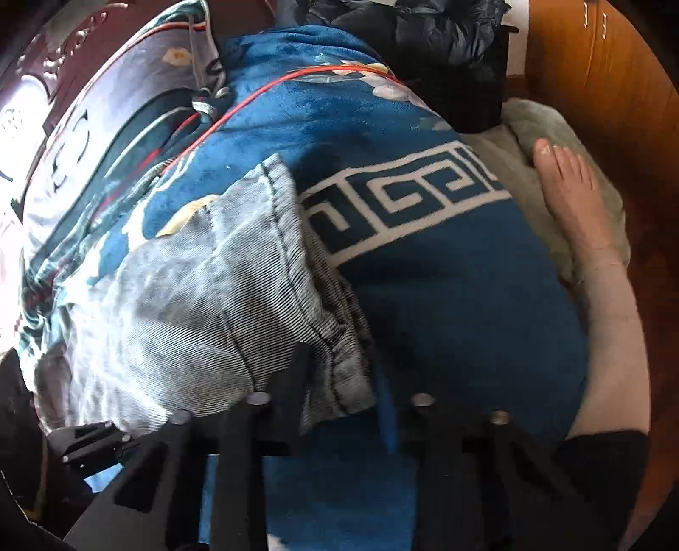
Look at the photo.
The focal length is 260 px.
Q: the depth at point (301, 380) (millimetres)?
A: Close to 86 mm.
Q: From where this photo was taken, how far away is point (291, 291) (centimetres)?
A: Around 11.5 cm.
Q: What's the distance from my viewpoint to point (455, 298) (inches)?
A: It's 5.0 in away.
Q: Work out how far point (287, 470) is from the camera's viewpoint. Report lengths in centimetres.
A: It's about 11.4 cm away.
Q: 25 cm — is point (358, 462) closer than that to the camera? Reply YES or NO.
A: YES
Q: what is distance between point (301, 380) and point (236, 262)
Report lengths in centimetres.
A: Roughly 7.7 cm in a straight line.
